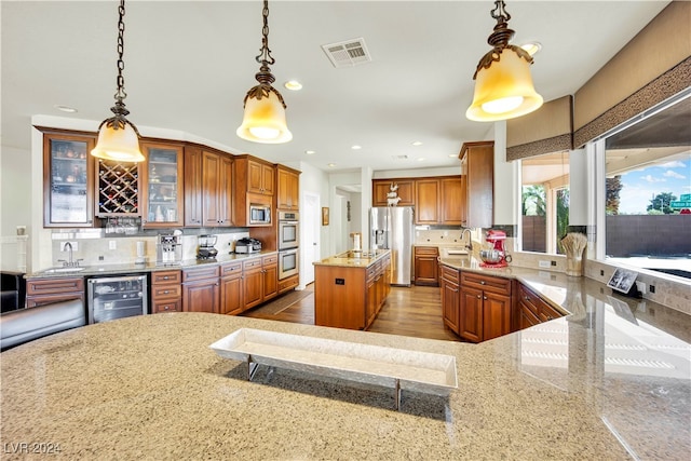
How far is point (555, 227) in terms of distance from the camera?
300 centimetres

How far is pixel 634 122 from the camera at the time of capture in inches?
79.3

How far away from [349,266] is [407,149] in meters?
2.63

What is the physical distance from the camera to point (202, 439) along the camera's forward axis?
636 millimetres

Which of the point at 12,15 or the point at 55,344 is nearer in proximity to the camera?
the point at 55,344

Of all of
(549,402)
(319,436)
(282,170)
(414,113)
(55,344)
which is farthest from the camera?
(282,170)

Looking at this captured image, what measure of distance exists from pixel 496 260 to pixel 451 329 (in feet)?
3.37

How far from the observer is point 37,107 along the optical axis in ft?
9.83

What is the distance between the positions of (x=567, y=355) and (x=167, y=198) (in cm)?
427

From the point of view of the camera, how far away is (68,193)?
3.27 metres

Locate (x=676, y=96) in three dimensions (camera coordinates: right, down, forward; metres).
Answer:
(1.93, -0.78, 1.63)

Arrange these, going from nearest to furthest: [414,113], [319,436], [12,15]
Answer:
[319,436] < [12,15] < [414,113]

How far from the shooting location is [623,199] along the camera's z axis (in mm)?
2309

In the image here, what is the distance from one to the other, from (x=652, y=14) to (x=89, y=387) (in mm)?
3310

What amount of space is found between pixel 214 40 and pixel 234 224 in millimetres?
2977

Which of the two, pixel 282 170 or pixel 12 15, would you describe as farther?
pixel 282 170

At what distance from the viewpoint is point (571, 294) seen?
2021 mm

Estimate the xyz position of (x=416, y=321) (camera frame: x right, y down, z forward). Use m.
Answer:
(0.99, 1.27, 3.90)

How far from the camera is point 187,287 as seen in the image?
3404 millimetres

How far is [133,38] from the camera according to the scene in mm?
1922

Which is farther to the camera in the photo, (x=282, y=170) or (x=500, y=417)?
(x=282, y=170)

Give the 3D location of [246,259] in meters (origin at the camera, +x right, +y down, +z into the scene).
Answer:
(-1.51, 0.45, 4.28)

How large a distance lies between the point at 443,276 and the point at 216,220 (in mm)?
3351
